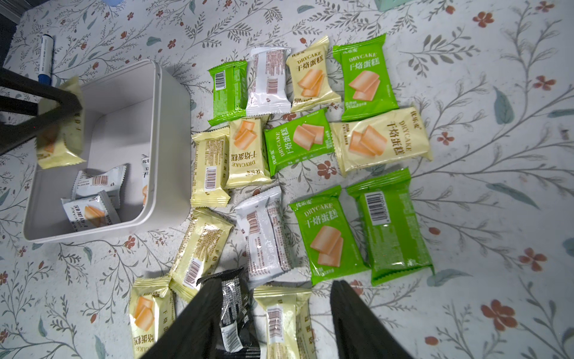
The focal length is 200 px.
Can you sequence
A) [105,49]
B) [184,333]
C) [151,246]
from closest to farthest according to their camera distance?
[184,333]
[151,246]
[105,49]

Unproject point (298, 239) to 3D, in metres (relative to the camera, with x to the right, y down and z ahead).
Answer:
(0.020, 0.061, 0.206)

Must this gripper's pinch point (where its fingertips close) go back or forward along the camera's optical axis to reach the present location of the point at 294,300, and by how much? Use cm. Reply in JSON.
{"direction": "forward", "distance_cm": 8.3}

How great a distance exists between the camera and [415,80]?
0.209 meters

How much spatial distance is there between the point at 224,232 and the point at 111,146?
24.1cm

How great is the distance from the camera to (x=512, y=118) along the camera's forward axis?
6.96 inches

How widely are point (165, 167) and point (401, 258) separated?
0.242 meters

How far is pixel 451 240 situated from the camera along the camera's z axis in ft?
0.554

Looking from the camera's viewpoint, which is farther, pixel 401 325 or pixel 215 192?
pixel 215 192

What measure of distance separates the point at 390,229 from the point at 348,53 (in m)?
0.176

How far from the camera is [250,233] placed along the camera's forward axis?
20.3cm

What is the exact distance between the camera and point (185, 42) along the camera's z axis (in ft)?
1.061

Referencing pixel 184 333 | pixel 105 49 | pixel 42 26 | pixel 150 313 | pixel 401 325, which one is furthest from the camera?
pixel 42 26

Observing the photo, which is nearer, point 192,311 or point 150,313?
point 192,311

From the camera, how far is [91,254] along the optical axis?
27.4cm

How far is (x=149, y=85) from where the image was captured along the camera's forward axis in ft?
0.943

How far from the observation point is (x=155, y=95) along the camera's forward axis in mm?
228

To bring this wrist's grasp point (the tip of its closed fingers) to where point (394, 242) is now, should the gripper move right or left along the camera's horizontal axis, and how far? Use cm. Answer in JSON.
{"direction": "right", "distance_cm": 9.6}

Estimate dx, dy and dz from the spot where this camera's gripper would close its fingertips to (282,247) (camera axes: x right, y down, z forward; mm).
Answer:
(3, 14, 97)

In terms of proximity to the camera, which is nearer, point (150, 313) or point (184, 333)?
point (184, 333)

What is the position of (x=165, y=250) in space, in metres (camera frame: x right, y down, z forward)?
(-0.137, 0.084, 0.244)

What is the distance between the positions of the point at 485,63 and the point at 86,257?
0.513m

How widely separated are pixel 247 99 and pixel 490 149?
0.253m

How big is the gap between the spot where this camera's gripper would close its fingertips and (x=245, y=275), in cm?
10.9

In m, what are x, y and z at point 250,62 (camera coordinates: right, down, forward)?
(-0.039, -0.145, 0.277)

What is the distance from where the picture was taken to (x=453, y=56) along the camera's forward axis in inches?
8.00

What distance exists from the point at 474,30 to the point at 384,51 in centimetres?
8.3
